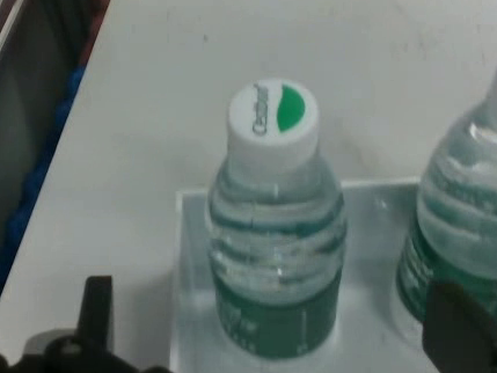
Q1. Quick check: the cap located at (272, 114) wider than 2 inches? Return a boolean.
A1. false

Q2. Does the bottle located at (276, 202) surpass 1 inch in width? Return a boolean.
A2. true

